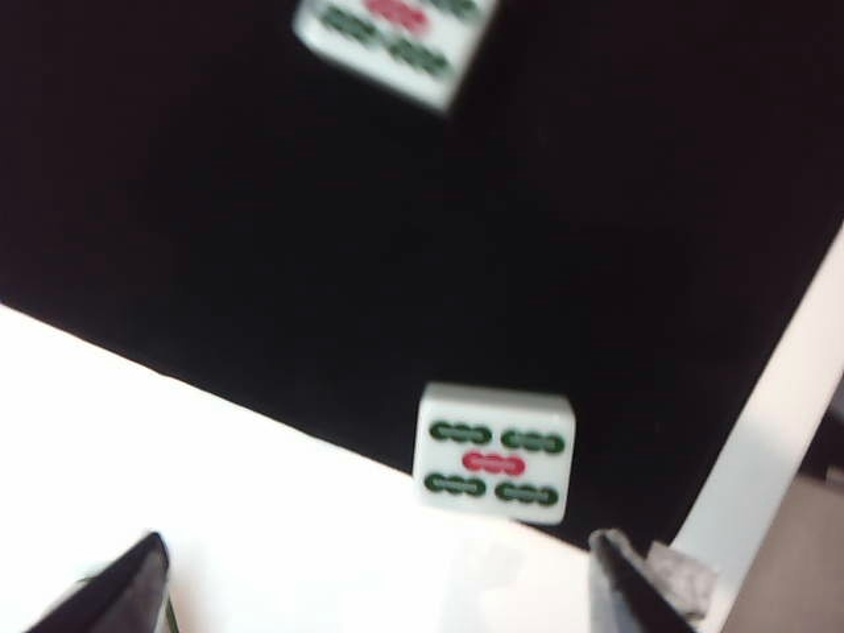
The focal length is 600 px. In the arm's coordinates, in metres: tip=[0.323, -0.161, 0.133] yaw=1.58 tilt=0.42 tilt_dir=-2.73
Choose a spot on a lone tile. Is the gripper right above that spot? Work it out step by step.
Lone tile: at (495, 454)
Going straight down, the gripper lands at: (447, 419)
Offset right in the picture ≈ 0.014 m
Offset up in the picture ≈ -0.009 m
Picture right, in the arm's axes = (cos(yaw), sin(yaw)) = (cos(1.58), sin(1.58)) = (-0.009, 1.000)
Picture up, in the arm's axes = (-sin(yaw), cos(yaw)) = (-1.000, -0.009)
Move = offset right × picture right + offset up × picture up = 0.014 × (-0.009, 1.000) + (-0.009) × (-1.000, -0.009) = (0.009, 0.014) m
Target = tip + move = (0.323, -0.161) + (0.009, 0.014) = (0.332, -0.147) m
Length of the move = √(0.009² + 0.014²) = 0.017 m
Lined up (within 0.02 m)? 0.017 < 0.02, so yes
